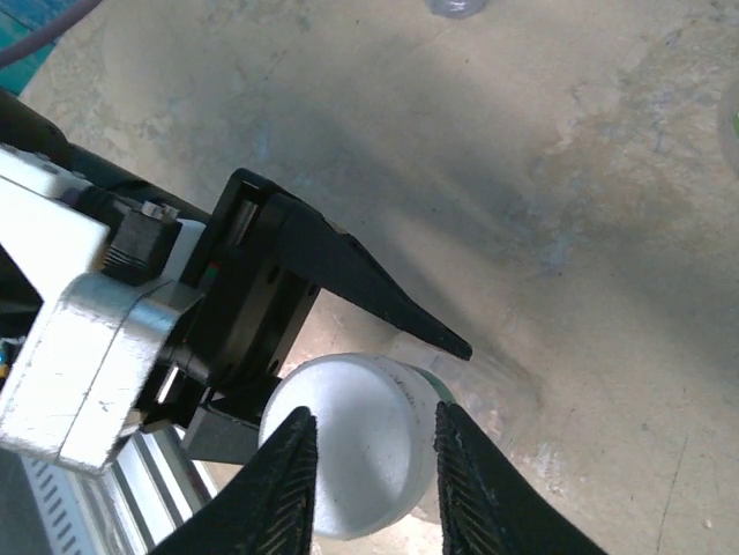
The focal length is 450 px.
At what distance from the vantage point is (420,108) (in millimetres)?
295

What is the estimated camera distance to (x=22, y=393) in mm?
93

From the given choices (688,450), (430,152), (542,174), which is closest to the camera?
(688,450)

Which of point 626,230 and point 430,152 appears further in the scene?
point 430,152

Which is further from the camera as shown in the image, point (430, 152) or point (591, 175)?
point (430, 152)

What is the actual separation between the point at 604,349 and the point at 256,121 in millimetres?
287

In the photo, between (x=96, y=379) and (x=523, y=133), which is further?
(x=523, y=133)

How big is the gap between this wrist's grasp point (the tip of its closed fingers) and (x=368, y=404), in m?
0.006

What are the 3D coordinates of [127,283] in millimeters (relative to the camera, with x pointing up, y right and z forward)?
(-2, -54, 101)

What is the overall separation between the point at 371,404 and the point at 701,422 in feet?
0.620

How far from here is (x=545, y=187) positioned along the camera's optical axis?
0.254 metres

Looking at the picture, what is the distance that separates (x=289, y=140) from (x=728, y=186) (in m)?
0.267

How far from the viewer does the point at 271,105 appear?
1.140 ft

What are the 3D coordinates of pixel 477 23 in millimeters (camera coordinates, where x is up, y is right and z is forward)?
(163, 70, 291)

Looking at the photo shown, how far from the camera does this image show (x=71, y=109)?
457 mm

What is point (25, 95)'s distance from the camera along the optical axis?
49.7cm

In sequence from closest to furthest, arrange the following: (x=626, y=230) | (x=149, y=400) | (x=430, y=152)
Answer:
(x=149, y=400) < (x=626, y=230) < (x=430, y=152)

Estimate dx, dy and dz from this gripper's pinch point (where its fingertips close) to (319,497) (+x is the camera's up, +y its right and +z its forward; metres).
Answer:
(-0.016, -0.013, 0.003)

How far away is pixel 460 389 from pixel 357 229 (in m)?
0.119

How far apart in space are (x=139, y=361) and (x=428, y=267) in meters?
0.197

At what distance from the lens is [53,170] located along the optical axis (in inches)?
3.99

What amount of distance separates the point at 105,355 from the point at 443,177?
0.738 ft

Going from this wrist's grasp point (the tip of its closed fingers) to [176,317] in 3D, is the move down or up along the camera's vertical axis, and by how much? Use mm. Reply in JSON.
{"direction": "up", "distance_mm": 23}

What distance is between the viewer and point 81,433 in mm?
95

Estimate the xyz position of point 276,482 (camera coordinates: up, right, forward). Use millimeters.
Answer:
(-29, -13, 64)

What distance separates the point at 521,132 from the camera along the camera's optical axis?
26.5cm

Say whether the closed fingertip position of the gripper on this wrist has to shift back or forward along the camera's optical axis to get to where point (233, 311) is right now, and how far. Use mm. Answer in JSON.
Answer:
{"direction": "forward", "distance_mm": 59}
